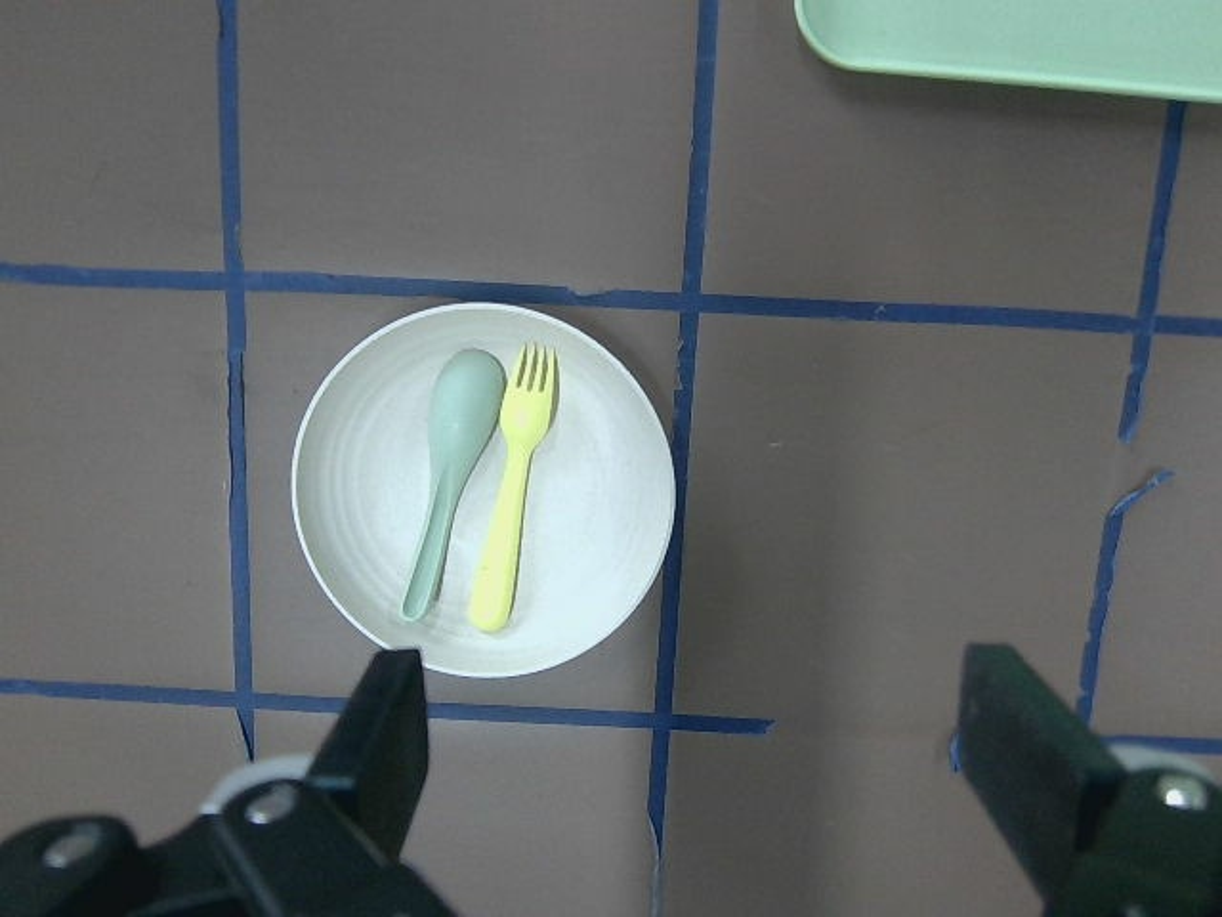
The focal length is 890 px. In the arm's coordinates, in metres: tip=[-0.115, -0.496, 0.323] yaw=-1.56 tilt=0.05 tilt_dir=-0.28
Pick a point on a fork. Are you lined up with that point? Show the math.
Fork: pixel (527, 402)
Spot straight below the gripper: (653, 437)
Error right in the picture ≈ -0.065 m
Error up in the picture ≈ 0.020 m
Picture right, in the arm's axes = (cos(yaw), sin(yaw)) = (cos(-1.56), sin(-1.56)) = (0.011, -1.000)
Picture up, in the arm's axes = (-sin(yaw), cos(yaw)) = (1.000, 0.011)
Move = error right × picture right + error up × picture up = -0.065 × (0.011, -1.000) + 0.020 × (1.000, 0.011) = (0.019, 0.065) m
New position = tip + move = (-0.115, -0.496) + (0.019, 0.065) = (-0.096, -0.431) m
Length of the move = √(0.019² + 0.065²) = 0.068 m
Lined up (within 0.02 m)? 0.068 ≥ 0.02, so no
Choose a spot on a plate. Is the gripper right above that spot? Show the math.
Plate: pixel (600, 497)
Spot straight below the gripper: (653, 437)
Error right in the picture ≈ -0.029 m
Error up in the picture ≈ -0.034 m
Picture right, in the arm's axes = (cos(yaw), sin(yaw)) = (cos(-1.56), sin(-1.56)) = (0.011, -1.000)
Picture up, in the arm's axes = (-sin(yaw), cos(yaw)) = (1.000, 0.011)
Move = error right × picture right + error up × picture up = -0.029 × (0.011, -1.000) + (-0.034) × (1.000, 0.011) = (-0.034, 0.029) m
New position = tip + move = (-0.115, -0.496) + (-0.034, 0.029) = (-0.149, -0.467) m
Length of the move = √((-0.034)² + 0.029²) = 0.045 m
Lined up (within 0.02 m)? 0.045 ≥ 0.02, so no
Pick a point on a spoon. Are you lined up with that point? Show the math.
Spoon: pixel (464, 409)
Spot straight below the gripper: (653, 437)
Error right in the picture ≈ -0.098 m
Error up in the picture ≈ 0.017 m
Picture right, in the arm's axes = (cos(yaw), sin(yaw)) = (cos(-1.56), sin(-1.56)) = (0.011, -1.000)
Picture up, in the arm's axes = (-sin(yaw), cos(yaw)) = (1.000, 0.011)
Move = error right × picture right + error up × picture up = -0.098 × (0.011, -1.000) + 0.017 × (1.000, 0.011) = (0.016, 0.098) m
New position = tip + move = (-0.115, -0.496) + (0.016, 0.098) = (-0.099, -0.398) m
Length of the move = √(0.016² + 0.098²) = 0.099 m
Lined up (within 0.02 m)? 0.099 ≥ 0.02, so no
